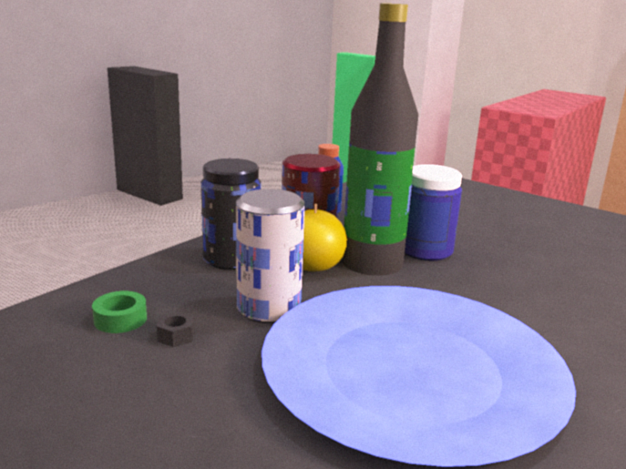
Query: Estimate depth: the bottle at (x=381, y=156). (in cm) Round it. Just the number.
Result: 67
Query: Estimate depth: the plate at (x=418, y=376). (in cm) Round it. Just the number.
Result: 53
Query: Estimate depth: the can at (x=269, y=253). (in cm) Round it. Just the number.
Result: 58
